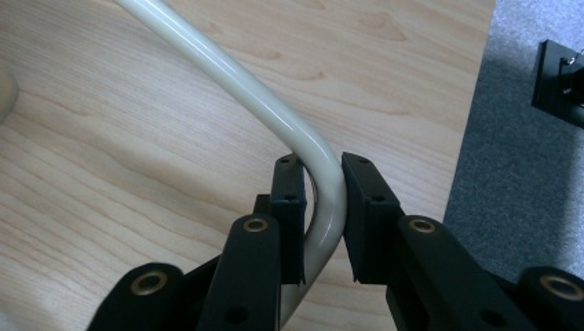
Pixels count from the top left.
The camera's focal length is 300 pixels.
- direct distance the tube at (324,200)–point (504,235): 1000 millimeters
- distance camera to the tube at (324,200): 88 millimeters
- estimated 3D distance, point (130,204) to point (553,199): 1164 millimeters
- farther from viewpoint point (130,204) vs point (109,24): point (109,24)
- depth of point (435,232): 69 millimeters
